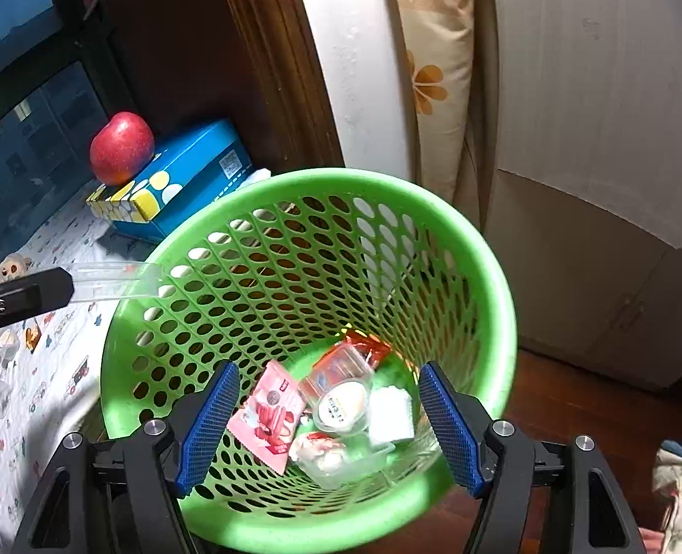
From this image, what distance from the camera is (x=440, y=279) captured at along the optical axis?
0.715 feet

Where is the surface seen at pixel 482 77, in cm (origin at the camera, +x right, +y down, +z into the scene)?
(28.7, -39.9, 47.5)

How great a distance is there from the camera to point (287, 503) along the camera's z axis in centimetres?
15.1

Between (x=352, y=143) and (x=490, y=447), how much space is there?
467mm

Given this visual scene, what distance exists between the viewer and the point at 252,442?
10.41 inches

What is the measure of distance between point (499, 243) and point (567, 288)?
6.68 inches

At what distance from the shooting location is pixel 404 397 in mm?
311

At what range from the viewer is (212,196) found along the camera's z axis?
33.1 centimetres

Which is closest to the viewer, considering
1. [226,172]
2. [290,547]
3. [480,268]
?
[290,547]

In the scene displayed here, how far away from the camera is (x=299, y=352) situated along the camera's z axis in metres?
0.396

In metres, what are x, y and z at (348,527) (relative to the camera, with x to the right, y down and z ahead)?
(0.004, 0.097, 0.090)

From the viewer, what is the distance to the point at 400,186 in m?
0.218

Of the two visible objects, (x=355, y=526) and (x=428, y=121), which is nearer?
(x=355, y=526)

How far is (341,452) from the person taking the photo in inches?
11.37

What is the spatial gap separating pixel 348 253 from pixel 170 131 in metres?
0.346

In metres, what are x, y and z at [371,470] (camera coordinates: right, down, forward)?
(0.034, 0.204, 0.280)

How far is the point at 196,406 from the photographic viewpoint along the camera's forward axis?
0.264 ft

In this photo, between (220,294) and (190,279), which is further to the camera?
(220,294)

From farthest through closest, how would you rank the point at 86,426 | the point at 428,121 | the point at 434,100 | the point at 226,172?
the point at 428,121
the point at 434,100
the point at 226,172
the point at 86,426

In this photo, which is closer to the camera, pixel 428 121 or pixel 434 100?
pixel 434 100

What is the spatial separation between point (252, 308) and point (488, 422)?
0.279m

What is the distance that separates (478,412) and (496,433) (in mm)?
12

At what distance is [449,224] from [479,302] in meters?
0.056
